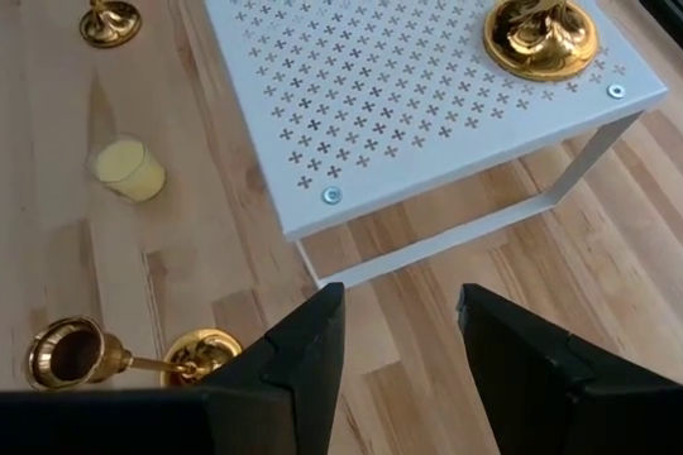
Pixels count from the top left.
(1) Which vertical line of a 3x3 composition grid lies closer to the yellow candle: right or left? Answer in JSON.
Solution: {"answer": "left"}
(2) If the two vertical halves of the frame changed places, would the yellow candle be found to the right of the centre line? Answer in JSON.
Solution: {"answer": "yes"}
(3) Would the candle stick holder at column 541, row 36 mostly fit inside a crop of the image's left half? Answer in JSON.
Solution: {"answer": "no"}
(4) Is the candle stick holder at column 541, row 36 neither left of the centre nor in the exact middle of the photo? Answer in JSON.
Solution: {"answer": "yes"}
